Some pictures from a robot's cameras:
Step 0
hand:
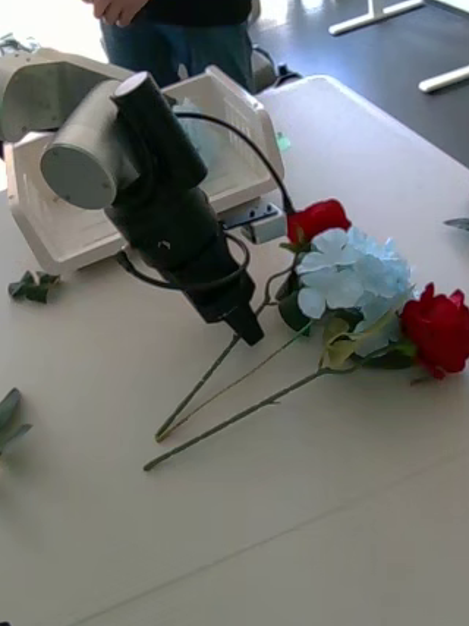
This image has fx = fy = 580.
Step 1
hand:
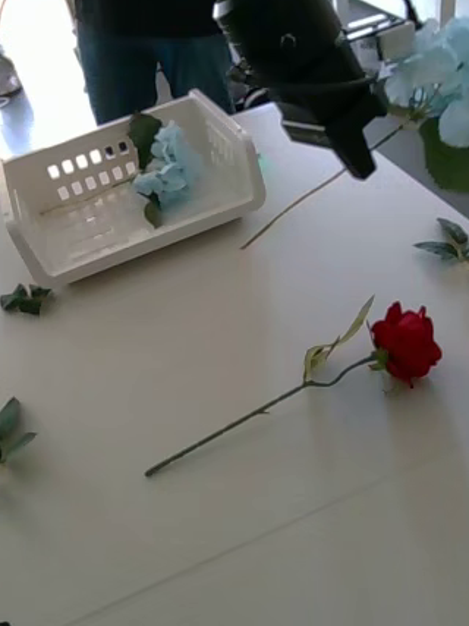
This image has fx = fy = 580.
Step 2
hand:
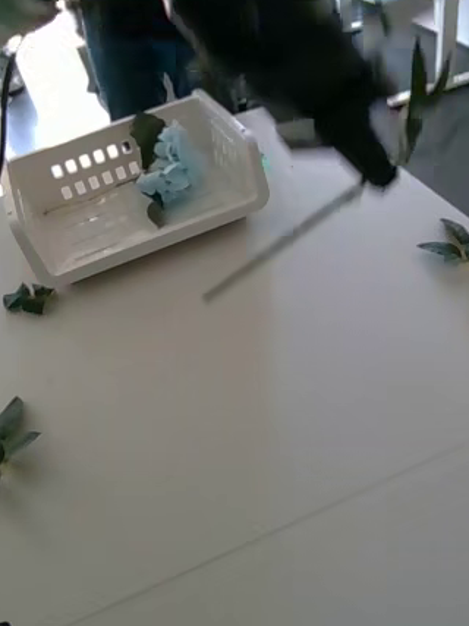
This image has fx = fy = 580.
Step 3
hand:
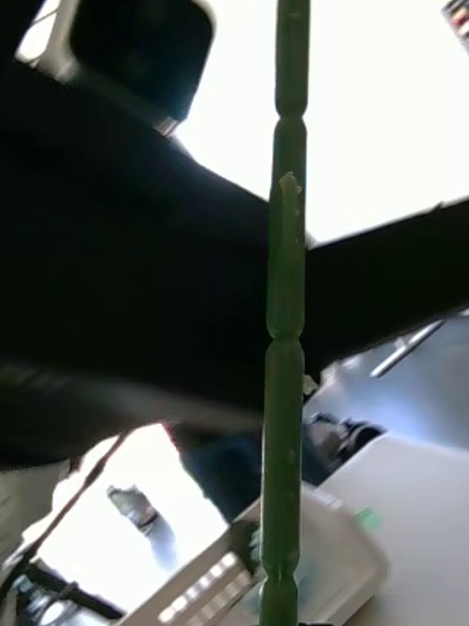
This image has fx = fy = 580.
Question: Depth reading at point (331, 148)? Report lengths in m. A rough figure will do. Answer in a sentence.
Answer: The distance between the lens and point (331, 148) is 3.50 m.

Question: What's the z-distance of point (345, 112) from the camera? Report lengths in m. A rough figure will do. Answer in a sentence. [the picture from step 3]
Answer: The image puts point (345, 112) at a depth of 3.17 m.

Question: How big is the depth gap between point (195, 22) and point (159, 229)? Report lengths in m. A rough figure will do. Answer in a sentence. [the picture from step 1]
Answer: Subtracting the depth of point (159, 229) from that of point (195, 22) gives 0.38 m.

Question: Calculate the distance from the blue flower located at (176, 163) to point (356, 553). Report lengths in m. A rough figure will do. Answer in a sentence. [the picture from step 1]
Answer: Between the blue flower located at (176, 163) and point (356, 553), the distance is 0.67 m.

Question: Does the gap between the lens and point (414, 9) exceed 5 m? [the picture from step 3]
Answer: no

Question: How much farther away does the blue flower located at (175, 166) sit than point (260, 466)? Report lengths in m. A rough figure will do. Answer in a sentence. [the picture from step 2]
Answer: Measured from the camera, the blue flower located at (175, 166) sits behind point (260, 466) by 0.36 m.

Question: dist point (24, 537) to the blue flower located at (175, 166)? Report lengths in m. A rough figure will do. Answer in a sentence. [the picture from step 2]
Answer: The estimated distance from the blue flower located at (175, 166) to point (24, 537) is 0.60 m.

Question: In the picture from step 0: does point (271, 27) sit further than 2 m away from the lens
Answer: yes

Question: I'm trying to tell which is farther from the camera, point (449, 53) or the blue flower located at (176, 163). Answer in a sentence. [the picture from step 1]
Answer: As for point (449, 53) and the blue flower located at (176, 163), the farther away is the blue flower located at (176, 163).

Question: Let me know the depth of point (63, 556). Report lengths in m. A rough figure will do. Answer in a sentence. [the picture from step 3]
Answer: From the look of it, point (63, 556) is 3.91 m from the camera.

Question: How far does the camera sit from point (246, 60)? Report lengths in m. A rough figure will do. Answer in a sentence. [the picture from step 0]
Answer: Seen from the camera, point (246, 60) lies at a depth of 1.38 m.

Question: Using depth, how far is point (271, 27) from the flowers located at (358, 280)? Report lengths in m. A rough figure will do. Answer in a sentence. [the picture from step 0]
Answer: Measured point to point, point (271, 27) and the flowers located at (358, 280) are 3.86 m apart.

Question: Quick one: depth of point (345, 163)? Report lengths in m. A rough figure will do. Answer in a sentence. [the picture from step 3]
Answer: From the look of it, point (345, 163) is 3.47 m from the camera.

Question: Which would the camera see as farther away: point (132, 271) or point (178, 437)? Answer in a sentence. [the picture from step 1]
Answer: Seen from the camera, of point (132, 271) and point (178, 437) the further one is point (132, 271).

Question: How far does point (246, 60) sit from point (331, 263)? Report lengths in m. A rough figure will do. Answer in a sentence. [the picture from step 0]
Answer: The segment joining point (331, 263) and point (246, 60) has a length of 0.98 m.

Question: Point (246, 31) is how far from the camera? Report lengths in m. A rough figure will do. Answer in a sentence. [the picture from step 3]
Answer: The distance between the lens and point (246, 31) is 3.55 m.

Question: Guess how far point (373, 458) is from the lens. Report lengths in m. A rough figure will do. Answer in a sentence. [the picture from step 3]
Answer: Relative to the camera, point (373, 458) sits at a depth of 1.07 m.

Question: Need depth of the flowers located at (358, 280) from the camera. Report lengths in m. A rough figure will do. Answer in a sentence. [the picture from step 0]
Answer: The flowers located at (358, 280) appear at a camera distance of 0.55 m.

